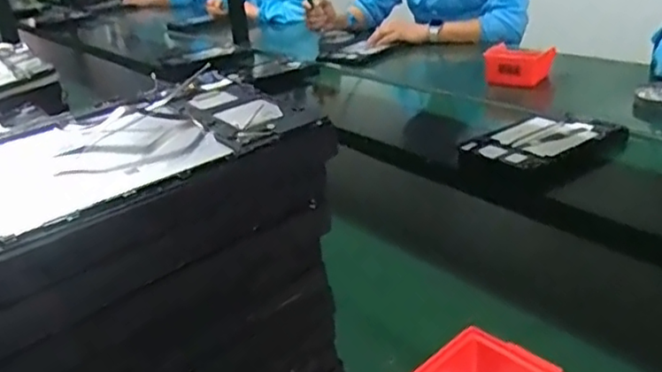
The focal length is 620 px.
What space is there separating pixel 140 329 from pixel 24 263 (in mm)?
84

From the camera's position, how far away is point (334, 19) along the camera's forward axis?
5.931 ft

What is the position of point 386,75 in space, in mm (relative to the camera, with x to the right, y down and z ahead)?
(154, -307, 1724)

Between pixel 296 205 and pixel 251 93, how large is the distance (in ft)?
0.330

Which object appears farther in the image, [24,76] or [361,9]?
[361,9]

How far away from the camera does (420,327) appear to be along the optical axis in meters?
0.639

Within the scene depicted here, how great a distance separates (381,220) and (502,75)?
48.0cm

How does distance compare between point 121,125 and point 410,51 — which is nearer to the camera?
point 121,125

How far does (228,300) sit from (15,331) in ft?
0.415

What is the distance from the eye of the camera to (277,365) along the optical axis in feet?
1.464

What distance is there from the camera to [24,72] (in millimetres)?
1134

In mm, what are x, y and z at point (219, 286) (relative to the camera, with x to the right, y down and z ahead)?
(-68, 61, 376)

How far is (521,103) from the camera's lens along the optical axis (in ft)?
4.386

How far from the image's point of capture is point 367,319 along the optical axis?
58.7cm

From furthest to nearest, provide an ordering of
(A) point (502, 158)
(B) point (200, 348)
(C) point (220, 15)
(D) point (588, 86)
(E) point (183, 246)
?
(C) point (220, 15) > (D) point (588, 86) > (A) point (502, 158) > (B) point (200, 348) > (E) point (183, 246)

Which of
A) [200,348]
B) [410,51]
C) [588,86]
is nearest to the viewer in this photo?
[200,348]

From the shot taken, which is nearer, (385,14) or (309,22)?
(309,22)

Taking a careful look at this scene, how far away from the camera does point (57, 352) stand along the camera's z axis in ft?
1.031

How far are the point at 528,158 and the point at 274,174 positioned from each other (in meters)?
0.659

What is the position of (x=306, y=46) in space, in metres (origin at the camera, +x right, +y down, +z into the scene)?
(-0.087, -0.496, 2.200)

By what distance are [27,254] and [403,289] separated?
1.434 ft

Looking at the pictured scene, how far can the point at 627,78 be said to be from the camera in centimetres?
137.9

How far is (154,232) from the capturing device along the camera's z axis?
0.329 meters
